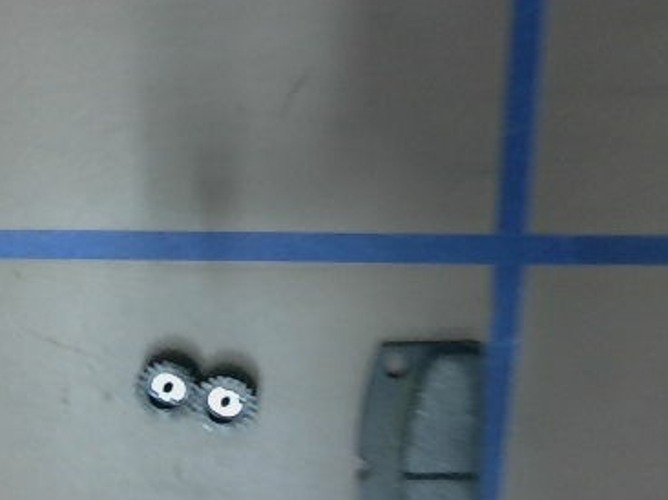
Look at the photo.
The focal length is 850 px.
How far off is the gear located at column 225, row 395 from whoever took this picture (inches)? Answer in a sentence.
The gear located at column 225, row 395 is at a depth of 11.3 inches.

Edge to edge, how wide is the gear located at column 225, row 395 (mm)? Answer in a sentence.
The real-world width of the gear located at column 225, row 395 is close to 19 millimeters.

